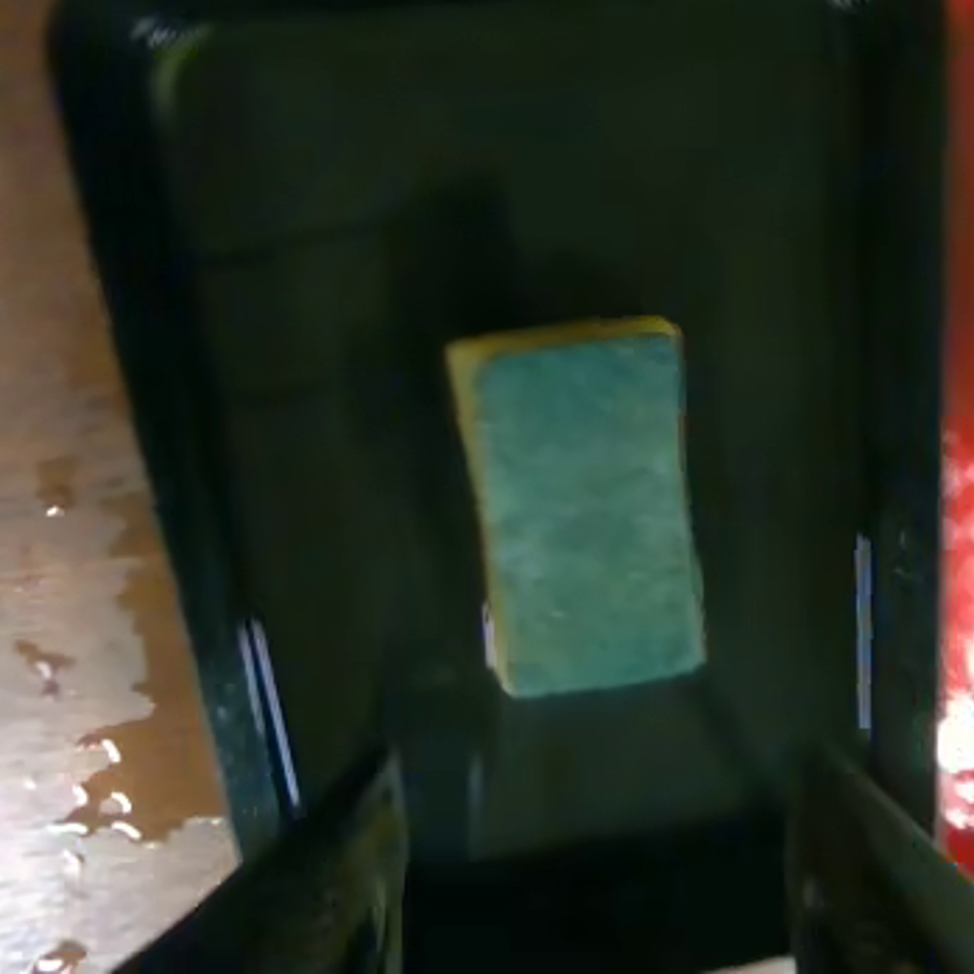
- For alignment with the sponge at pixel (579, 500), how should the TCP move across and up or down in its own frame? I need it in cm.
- It's 0.6 cm left and 3.4 cm down in the gripper's frame.
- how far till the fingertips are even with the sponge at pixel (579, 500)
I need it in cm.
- 13.0 cm in the pointing direction.
